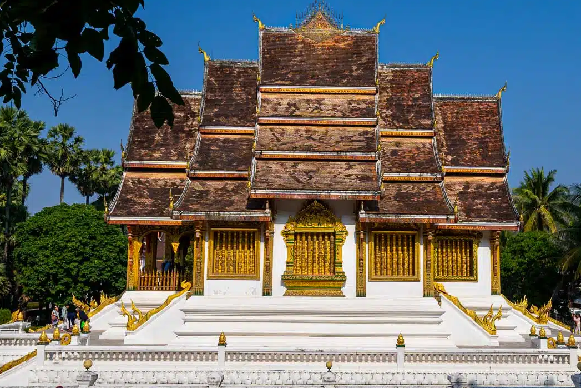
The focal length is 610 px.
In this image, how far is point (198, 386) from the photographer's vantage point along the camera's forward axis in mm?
10105

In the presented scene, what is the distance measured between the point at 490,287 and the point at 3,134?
26.3 metres

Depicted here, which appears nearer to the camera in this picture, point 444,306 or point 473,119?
point 444,306

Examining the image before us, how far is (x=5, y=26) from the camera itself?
17.6 feet

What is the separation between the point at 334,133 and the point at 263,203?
134 inches

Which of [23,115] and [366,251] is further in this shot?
[23,115]

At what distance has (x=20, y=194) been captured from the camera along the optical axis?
148 ft

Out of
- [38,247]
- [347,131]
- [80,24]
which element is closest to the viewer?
[80,24]

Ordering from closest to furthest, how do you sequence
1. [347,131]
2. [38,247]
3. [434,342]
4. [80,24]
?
1. [80,24]
2. [434,342]
3. [347,131]
4. [38,247]

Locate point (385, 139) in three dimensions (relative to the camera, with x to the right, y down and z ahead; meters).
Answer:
(3.31, -1.89, 20.97)

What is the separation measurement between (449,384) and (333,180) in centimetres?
880

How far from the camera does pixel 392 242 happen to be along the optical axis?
18.5 metres

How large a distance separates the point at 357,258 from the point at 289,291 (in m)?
2.26

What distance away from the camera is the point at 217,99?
70.8 feet

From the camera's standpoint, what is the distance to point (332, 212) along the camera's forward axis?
18377mm

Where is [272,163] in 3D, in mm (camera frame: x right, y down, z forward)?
(-537, -941, 18726)

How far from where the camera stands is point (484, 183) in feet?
70.4

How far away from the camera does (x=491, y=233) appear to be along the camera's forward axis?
20403mm

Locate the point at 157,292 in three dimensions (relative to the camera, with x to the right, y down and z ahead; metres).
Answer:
(-4.41, 3.27, 20.27)

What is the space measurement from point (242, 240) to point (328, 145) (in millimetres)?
4002

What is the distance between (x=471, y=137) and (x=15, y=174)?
24209 millimetres

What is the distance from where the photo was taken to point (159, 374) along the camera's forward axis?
12.7 m

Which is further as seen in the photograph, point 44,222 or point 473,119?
point 44,222
